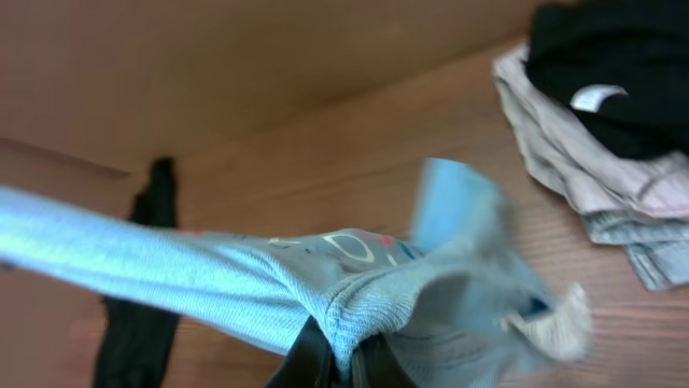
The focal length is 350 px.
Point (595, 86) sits 320mm from the camera.
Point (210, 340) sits 602mm from the camera.
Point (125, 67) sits 548mm from the camera.
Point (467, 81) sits 524mm from the camera.
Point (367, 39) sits 509mm from the camera.
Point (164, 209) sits 789mm from the camera.
